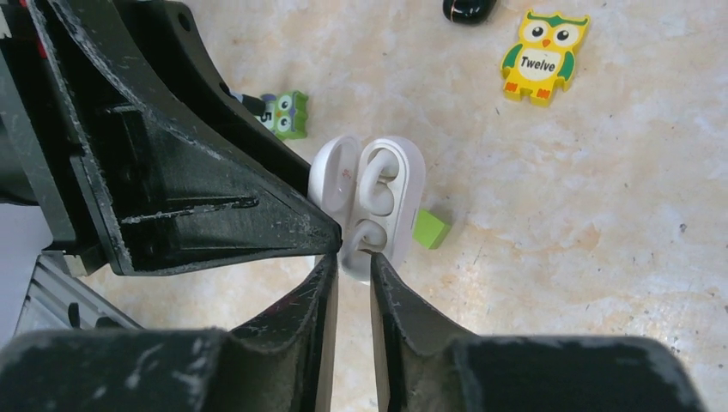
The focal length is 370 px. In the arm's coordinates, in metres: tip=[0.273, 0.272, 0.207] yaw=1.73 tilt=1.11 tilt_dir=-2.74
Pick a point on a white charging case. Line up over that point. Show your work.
White charging case: pixel (340, 162)
Where the gripper would land: (457, 269)
Offset right in the picture ~ 0.000 m
Offset up in the picture ~ 0.037 m
Picture right, in the arm's axes = (cos(yaw), sin(yaw)) = (cos(1.73), sin(1.73)) = (-0.159, 0.987)
Picture up, in the arm's axes = (-sin(yaw), cos(yaw)) = (-0.987, -0.159)
Move = offset right * picture right + offset up * picture up = 0.000 * (-0.159, 0.987) + 0.037 * (-0.987, -0.159) = (-0.037, -0.006) m
Target = tip + move = (0.273, 0.272) + (-0.037, -0.006) = (0.236, 0.266) m
Length of the move = sqrt((-0.037)**2 + (-0.006)**2) = 0.037 m
Lined up before the move (within 0.02 m)? 0.037 >= 0.02, so no
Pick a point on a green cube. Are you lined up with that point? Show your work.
Green cube: pixel (431, 227)
Where the gripper would land: (457, 269)
Offset right in the picture ~ -0.014 m
Offset up in the picture ~ 0.034 m
Picture right, in the arm's axes = (cos(yaw), sin(yaw)) = (cos(1.73), sin(1.73)) = (-0.159, 0.987)
Picture up, in the arm's axes = (-sin(yaw), cos(yaw)) = (-0.987, -0.159)
Move = offset right * picture right + offset up * picture up = -0.014 * (-0.159, 0.987) + 0.034 * (-0.987, -0.159) = (-0.031, -0.019) m
Target = tip + move = (0.273, 0.272) + (-0.031, -0.019) = (0.242, 0.253) m
Length of the move = sqrt((-0.031)**2 + (-0.019)**2) = 0.036 m
Lined up (within 0.02 m)? 0.036 >= 0.02, so no
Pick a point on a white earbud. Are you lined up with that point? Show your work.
White earbud: pixel (375, 193)
Where the gripper would land: (457, 269)
Offset right in the picture ~ 0.010 m (measured in the arm's xy plane; from this camera angle, the point appears left of the landing spot)
Offset up in the picture ~ 0.027 m
Picture right, in the arm's axes = (cos(yaw), sin(yaw)) = (cos(1.73), sin(1.73)) = (-0.159, 0.987)
Picture up, in the arm's axes = (-sin(yaw), cos(yaw)) = (-0.987, -0.159)
Move = offset right * picture right + offset up * picture up = 0.010 * (-0.159, 0.987) + 0.027 * (-0.987, -0.159) = (-0.028, 0.006) m
Target = tip + move = (0.273, 0.272) + (-0.028, 0.006) = (0.245, 0.278) m
Length of the move = sqrt((-0.028)**2 + 0.006**2) = 0.029 m
Lined up (within 0.02 m)? 0.029 >= 0.02, so no
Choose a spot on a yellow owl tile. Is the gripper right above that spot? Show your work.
Yellow owl tile: pixel (539, 60)
Where the gripper would land: (457, 269)
Offset right in the picture ~ 0.078 m
Offset up in the picture ~ 0.161 m
Picture right, in the arm's axes = (cos(yaw), sin(yaw)) = (cos(1.73), sin(1.73)) = (-0.159, 0.987)
Picture up, in the arm's axes = (-sin(yaw), cos(yaw)) = (-0.987, -0.159)
Move = offset right * picture right + offset up * picture up = 0.078 * (-0.159, 0.987) + 0.161 * (-0.987, -0.159) = (-0.171, 0.051) m
Target = tip + move = (0.273, 0.272) + (-0.171, 0.051) = (0.102, 0.323) m
Length of the move = sqrt((-0.171)**2 + 0.051**2) = 0.178 m
Lined up (within 0.02 m)? 0.178 >= 0.02, so no
